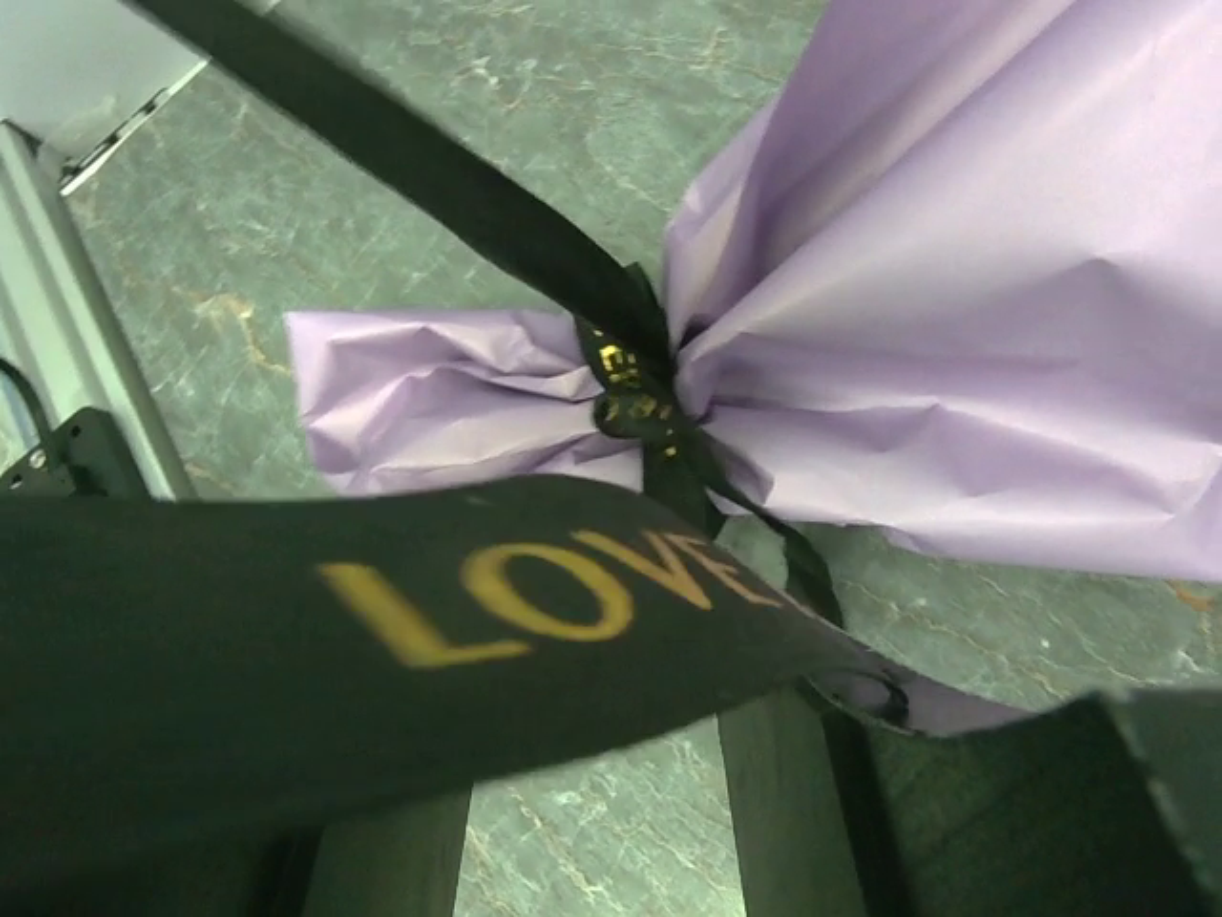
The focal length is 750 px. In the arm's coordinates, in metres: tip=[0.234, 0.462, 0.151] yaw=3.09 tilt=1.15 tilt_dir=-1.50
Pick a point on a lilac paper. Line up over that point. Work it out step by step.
Lilac paper: pixel (944, 268)
Spot straight below the gripper: (695, 609)
Offset right in the picture ≈ 0.077 m
Offset up in the picture ≈ 0.067 m
Picture right, in the arm's axes = (cos(yaw), sin(yaw)) = (cos(3.09), sin(3.09)) = (-0.999, 0.052)
Picture up, in the arm's axes = (-sin(yaw), cos(yaw)) = (-0.052, -0.999)
Move = offset right * picture right + offset up * picture up = 0.077 * (-0.999, 0.052) + 0.067 * (-0.052, -0.999) = (-0.080, -0.063) m
Goal = tip + move = (0.234, 0.462) + (-0.080, -0.063) = (0.154, 0.399) m
Distance to move = sqrt((-0.080)^2 + (-0.063)^2) = 0.102 m
Lined up already (within 0.02 m)? 0.102 >= 0.02, so no
